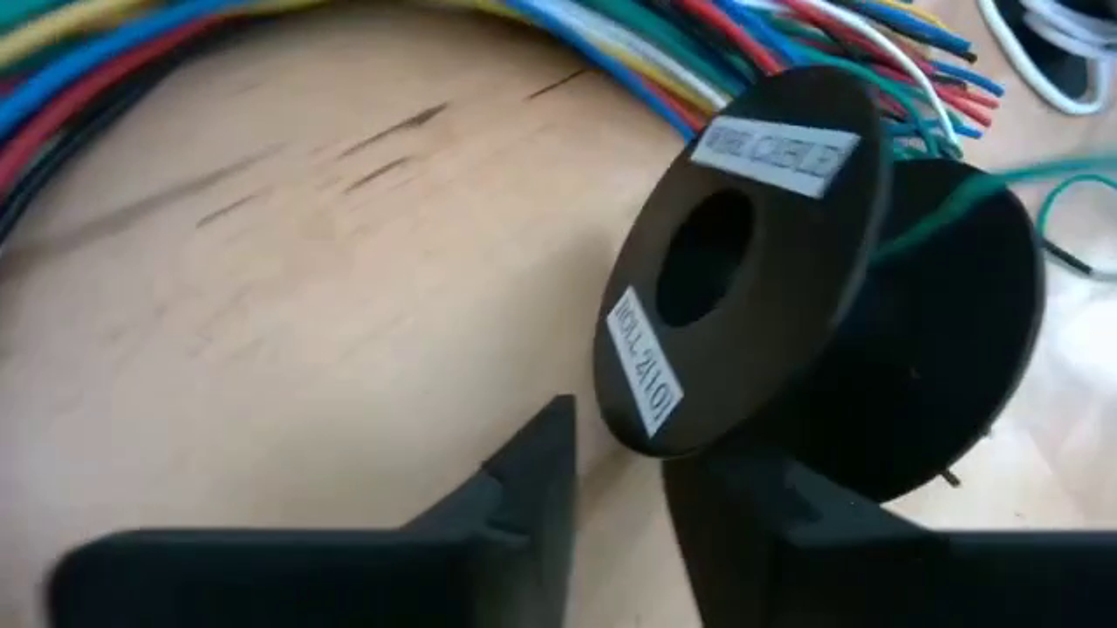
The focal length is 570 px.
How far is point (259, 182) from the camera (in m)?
0.096
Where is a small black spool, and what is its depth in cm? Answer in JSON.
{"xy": [781, 360], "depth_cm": 6.4}
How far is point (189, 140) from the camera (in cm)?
9.2
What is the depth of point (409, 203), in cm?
10.7
